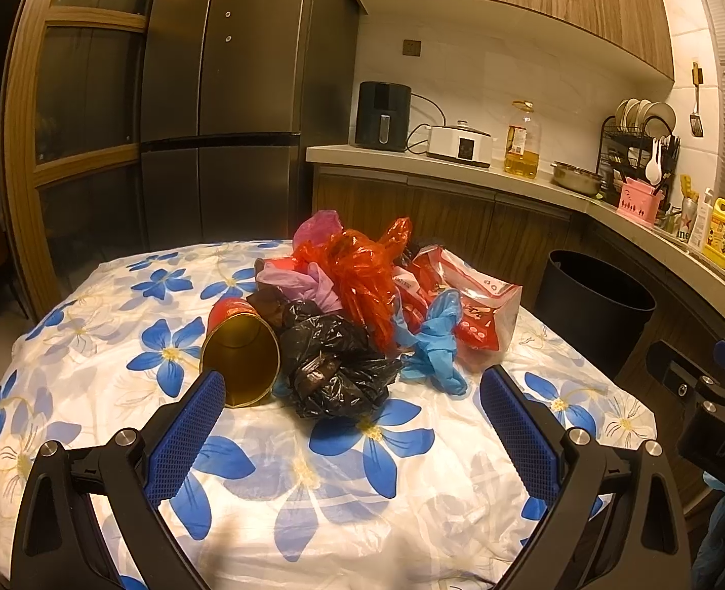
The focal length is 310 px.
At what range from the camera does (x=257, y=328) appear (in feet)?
0.78

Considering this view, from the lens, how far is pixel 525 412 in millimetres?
80

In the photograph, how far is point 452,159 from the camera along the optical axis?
1112 millimetres

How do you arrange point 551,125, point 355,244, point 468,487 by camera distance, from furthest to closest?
1. point 551,125
2. point 355,244
3. point 468,487

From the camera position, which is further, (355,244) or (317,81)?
(317,81)

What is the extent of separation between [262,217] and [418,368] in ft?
2.76

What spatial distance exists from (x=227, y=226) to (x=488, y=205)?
89.3cm

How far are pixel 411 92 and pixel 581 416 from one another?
1352 millimetres

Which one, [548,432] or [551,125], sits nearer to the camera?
[548,432]

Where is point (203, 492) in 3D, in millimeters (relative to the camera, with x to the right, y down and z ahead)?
(-102, 130, 154)

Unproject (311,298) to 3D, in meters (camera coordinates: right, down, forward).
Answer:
(-0.047, 0.003, 0.287)

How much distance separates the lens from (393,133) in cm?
115.7

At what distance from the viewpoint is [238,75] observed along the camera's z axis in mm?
748

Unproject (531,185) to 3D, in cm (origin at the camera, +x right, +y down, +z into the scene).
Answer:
(54.9, -34.7, 85.7)

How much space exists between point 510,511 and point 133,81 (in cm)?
165.8

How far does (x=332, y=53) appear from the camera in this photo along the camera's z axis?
3.056ft

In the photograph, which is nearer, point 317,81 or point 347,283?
point 347,283

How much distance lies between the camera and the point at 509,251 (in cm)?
99.4

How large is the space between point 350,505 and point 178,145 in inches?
46.95

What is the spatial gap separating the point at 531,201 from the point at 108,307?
3.686ft

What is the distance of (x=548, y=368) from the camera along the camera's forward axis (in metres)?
0.31

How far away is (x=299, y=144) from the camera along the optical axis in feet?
2.96

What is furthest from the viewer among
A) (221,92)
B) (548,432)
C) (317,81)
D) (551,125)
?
(551,125)
